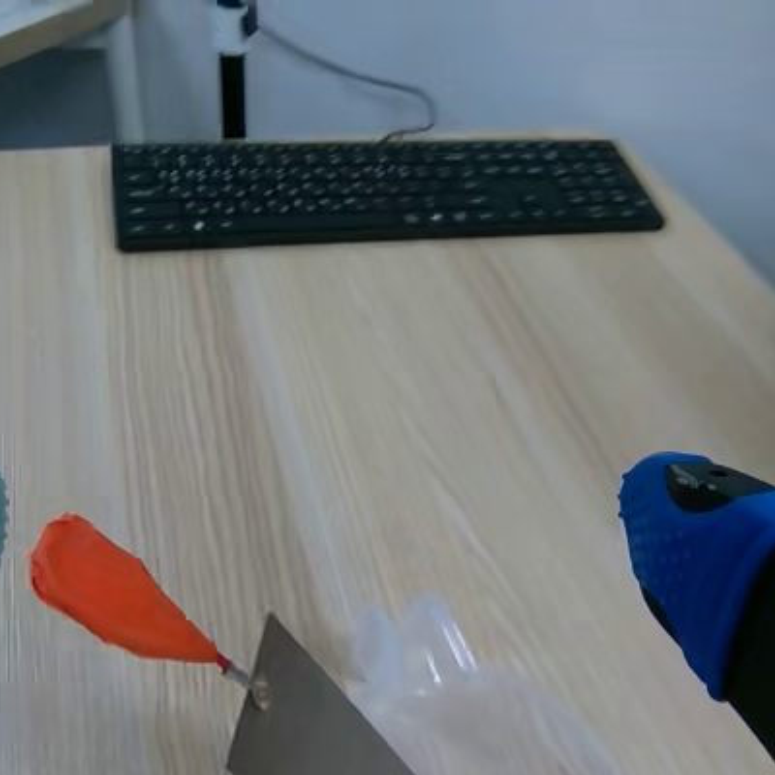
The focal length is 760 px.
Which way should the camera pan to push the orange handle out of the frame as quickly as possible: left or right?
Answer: right
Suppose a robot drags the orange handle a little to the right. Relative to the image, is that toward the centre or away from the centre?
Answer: toward the centre
